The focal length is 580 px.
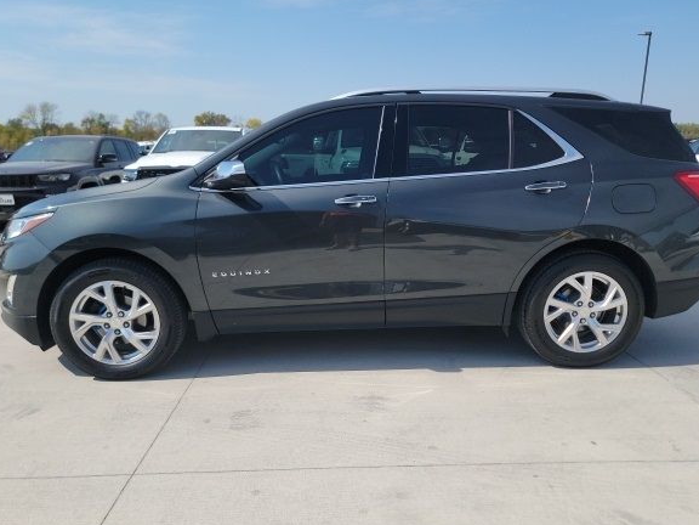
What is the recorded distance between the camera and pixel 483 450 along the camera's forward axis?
292 cm

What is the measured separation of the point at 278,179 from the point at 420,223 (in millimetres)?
970

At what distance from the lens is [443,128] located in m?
3.85

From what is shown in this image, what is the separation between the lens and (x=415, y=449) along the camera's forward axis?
2954 mm

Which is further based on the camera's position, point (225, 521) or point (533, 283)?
point (533, 283)

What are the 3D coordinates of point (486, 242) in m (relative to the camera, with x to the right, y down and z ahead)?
(0.89, -0.13, 3.75)

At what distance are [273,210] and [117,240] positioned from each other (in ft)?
3.29

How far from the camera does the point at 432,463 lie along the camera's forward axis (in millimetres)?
2818

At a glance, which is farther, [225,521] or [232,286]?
[232,286]

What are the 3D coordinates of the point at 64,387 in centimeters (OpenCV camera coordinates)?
(-187, 82, 380)

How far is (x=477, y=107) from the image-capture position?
12.8 ft

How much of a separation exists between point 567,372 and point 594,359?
0.21 m

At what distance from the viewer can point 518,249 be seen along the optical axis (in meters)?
3.75

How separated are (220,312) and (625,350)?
2882 millimetres

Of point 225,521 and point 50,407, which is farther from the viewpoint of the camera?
point 50,407

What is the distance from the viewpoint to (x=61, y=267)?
3788mm

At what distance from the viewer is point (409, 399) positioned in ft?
11.5

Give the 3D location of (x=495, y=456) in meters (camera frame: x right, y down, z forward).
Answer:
(0.73, 0.97, 2.87)

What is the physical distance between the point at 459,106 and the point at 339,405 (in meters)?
2.12

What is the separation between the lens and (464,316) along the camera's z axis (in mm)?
3883

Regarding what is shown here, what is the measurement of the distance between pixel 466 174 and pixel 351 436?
183cm
